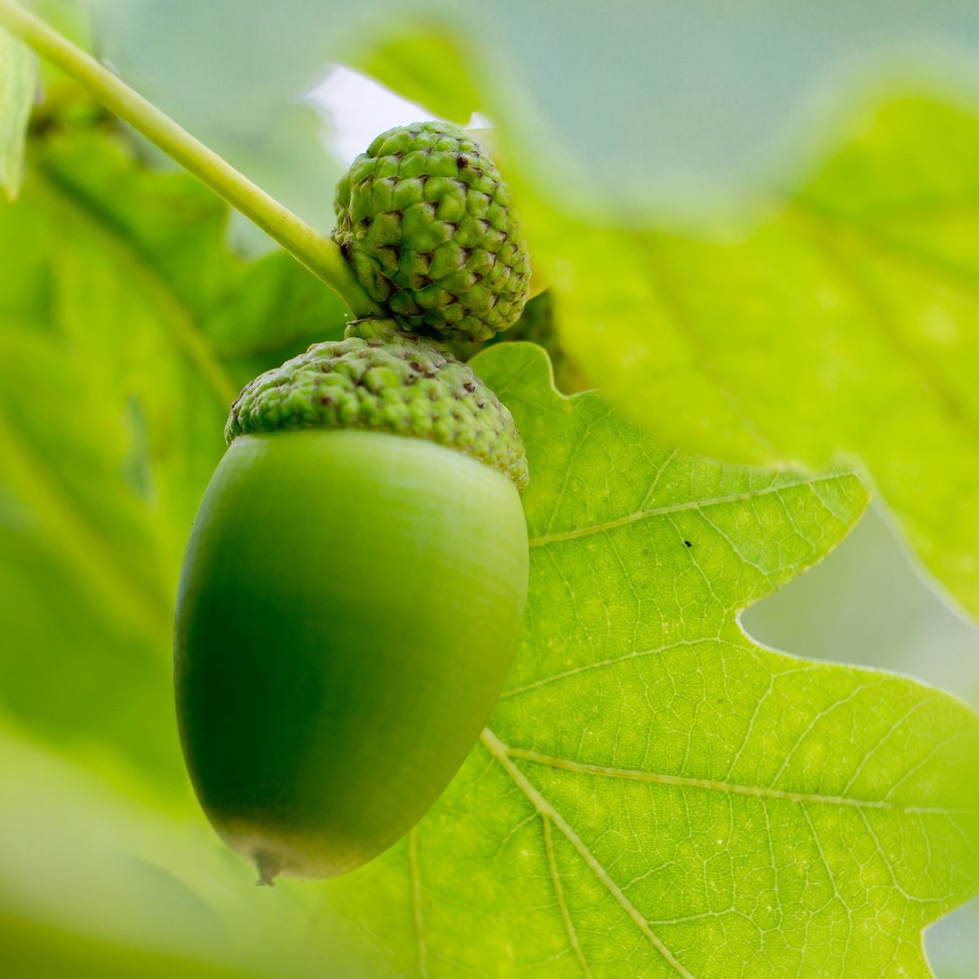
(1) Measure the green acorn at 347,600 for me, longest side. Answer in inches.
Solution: about 1.1 inches
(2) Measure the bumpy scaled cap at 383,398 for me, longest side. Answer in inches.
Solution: about 0.6 inches
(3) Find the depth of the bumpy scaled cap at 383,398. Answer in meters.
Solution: about 0.107 meters
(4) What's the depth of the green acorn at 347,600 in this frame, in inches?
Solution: about 3.9 inches
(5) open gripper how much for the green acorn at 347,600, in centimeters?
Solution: about 1.8 centimeters
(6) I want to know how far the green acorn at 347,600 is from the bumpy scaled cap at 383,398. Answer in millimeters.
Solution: about 13 millimeters
